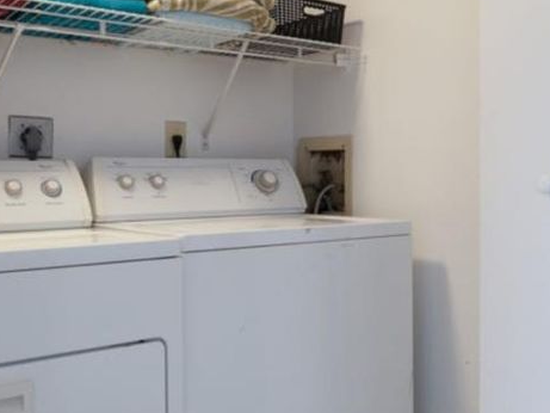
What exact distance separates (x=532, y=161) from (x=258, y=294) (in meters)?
0.68

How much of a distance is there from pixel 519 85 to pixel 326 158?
3.17ft

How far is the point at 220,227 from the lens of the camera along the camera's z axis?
1637mm

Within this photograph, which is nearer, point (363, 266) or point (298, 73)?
point (363, 266)

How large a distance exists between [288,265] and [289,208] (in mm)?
574

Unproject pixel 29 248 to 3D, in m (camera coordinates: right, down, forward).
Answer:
(-0.47, 0.08, 1.20)

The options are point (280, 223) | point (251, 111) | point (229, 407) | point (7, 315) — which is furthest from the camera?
point (251, 111)

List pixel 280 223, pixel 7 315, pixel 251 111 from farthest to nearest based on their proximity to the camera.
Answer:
pixel 251 111 → pixel 280 223 → pixel 7 315

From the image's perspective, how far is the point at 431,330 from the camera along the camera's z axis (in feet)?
6.42

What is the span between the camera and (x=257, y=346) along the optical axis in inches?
59.8

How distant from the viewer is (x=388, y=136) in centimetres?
206

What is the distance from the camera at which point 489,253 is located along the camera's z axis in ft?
4.90

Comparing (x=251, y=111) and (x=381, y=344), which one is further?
(x=251, y=111)

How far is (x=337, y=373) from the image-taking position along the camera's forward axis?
1.68 metres

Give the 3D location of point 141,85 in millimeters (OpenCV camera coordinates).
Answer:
(-429, -388, 2022)

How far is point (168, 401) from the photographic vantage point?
1.37m

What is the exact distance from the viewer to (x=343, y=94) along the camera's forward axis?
2.20 m

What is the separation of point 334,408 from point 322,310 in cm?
26

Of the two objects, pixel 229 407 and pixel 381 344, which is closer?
pixel 229 407

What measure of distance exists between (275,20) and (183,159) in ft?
1.75

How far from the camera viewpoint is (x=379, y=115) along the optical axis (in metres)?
2.08

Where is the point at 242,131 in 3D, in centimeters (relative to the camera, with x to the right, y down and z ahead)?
(-12, -27, 227)

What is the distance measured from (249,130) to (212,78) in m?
0.23
